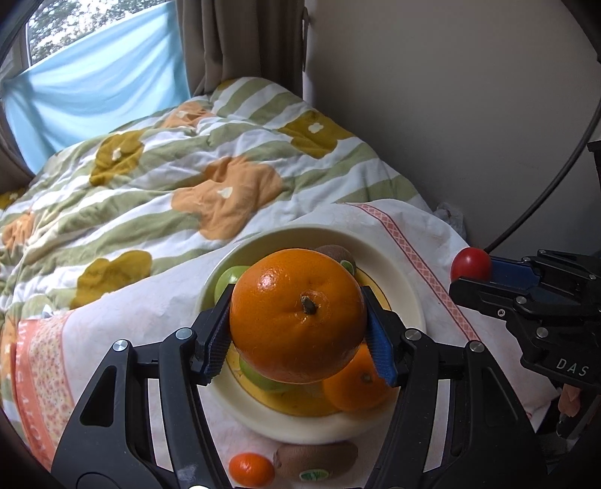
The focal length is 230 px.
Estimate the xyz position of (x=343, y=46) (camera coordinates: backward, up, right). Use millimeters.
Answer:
(-752, 796, 194)

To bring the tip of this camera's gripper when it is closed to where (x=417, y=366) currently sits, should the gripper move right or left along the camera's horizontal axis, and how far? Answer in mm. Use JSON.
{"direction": "right", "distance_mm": 38}

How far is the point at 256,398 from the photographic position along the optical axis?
0.152 m

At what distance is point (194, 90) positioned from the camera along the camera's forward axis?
2.977 feet

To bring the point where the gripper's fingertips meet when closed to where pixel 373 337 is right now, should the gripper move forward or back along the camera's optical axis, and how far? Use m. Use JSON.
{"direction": "back", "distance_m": 0.045}

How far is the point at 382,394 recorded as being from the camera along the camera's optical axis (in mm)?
128

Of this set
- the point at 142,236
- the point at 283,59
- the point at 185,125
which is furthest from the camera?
the point at 283,59

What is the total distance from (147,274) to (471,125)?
0.917 meters

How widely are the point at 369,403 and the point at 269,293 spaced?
12.9cm

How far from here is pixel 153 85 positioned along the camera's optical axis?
867 mm

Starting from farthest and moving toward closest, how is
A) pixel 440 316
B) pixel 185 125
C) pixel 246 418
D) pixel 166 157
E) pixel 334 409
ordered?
pixel 185 125 > pixel 166 157 > pixel 440 316 > pixel 334 409 > pixel 246 418

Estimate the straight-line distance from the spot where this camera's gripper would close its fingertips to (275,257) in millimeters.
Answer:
45

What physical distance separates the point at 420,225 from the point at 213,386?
288 millimetres

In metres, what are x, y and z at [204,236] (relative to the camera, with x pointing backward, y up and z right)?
(-0.470, -0.014, -0.203)

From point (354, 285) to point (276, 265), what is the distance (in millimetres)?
33

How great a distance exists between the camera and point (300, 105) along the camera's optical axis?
2.585ft

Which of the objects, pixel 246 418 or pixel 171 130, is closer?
pixel 246 418

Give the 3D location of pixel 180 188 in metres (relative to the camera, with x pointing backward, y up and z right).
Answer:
(-0.556, 0.111, -0.320)

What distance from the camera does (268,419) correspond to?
131 mm

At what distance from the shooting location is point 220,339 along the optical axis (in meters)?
0.079

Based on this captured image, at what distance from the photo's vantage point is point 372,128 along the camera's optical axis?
0.867 meters

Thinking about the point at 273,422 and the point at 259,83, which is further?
the point at 259,83

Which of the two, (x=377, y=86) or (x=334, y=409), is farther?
(x=377, y=86)

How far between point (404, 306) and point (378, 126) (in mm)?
838

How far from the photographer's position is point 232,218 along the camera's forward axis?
1.630ft

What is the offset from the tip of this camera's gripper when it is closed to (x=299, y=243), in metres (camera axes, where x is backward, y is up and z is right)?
(-0.102, 0.021, 0.001)

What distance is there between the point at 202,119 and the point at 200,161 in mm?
319
